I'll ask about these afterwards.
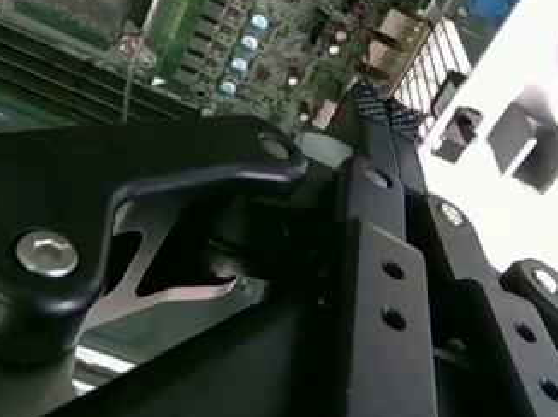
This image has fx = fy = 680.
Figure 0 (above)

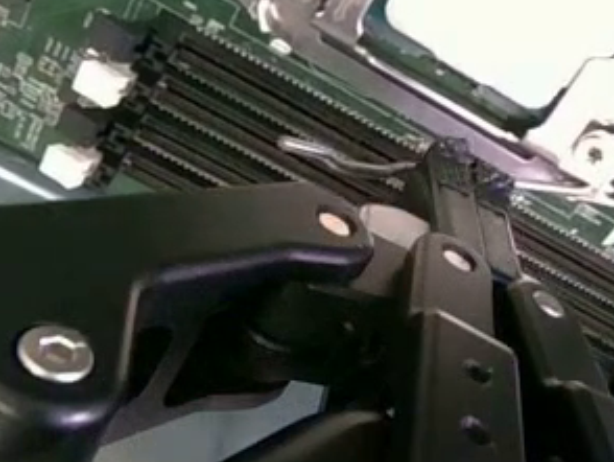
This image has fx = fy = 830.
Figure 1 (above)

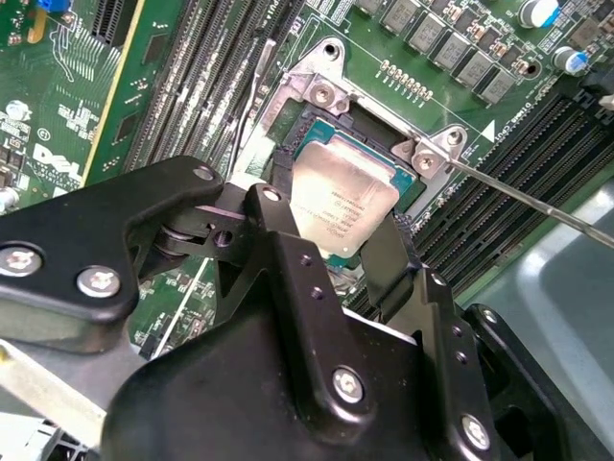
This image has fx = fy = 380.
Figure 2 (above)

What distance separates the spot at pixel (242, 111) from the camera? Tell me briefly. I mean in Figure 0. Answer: The spot at pixel (242, 111) sits about 378 mm away.
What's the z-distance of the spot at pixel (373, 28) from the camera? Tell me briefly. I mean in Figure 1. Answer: Its depth is about 163 mm.
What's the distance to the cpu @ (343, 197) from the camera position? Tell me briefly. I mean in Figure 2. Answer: Estimated at 147 mm.
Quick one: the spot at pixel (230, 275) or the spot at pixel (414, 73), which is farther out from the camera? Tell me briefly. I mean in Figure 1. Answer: Farther: the spot at pixel (414, 73)
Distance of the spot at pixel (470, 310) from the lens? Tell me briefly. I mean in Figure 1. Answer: Roughly 107 mm from the viewpoint.
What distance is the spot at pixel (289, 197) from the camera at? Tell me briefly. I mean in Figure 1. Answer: About 114 mm.
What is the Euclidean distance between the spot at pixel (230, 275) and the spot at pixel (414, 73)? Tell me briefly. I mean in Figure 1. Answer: Somewhere around 86 mm.
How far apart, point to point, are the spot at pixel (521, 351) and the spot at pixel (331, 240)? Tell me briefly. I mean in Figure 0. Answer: About 31 mm apart.
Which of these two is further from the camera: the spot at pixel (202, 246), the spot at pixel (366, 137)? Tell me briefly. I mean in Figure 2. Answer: The spot at pixel (366, 137) lies farther out.
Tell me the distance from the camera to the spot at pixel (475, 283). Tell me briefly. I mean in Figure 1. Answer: Looks like 115 mm.
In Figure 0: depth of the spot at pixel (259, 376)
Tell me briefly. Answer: 76 mm.
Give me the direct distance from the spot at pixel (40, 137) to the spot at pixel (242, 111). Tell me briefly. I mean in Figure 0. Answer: It's about 290 mm.
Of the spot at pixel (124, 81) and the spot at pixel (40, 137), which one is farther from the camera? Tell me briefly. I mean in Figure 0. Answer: The spot at pixel (124, 81) is the farther one.
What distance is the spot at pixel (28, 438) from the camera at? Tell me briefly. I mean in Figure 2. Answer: 212 mm.
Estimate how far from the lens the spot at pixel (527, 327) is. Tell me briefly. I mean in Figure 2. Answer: The depth is 153 mm.
